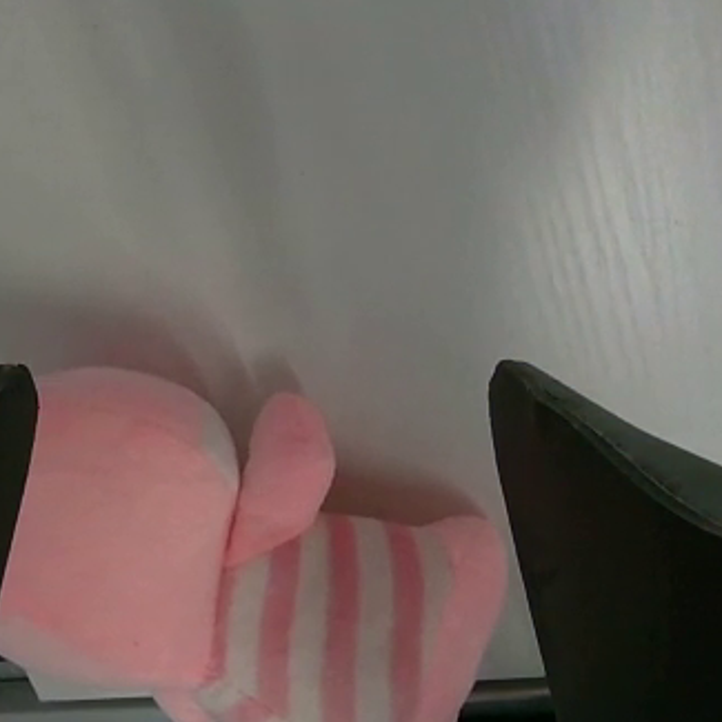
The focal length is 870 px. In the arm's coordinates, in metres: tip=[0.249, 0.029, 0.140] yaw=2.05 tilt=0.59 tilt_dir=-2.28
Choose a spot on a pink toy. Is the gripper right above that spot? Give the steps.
Pink toy: at (309, 629)
Spot straight below the gripper: (365, 208)
Error right in the image ≈ -0.004 m
Error up in the image ≈ -0.108 m
Image right, in the arm's axes = (cos(yaw), sin(yaw)) = (cos(2.05), sin(2.05)) = (-0.461, 0.887)
Image up, in the arm's axes = (-sin(yaw), cos(yaw)) = (-0.887, -0.461)
Move = error right × image right + error up × image up = -0.004 × (-0.461, 0.887) + (-0.108) × (-0.887, -0.461) = (0.098, 0.046) m
Goal = tip + move = (0.249, 0.029) + (0.098, 0.046) = (0.347, 0.075) m
Length of the move = √(0.098² + 0.046²) = 0.108 m
Lined up (within 0.02 m)? 0.108 ≥ 0.02, so no
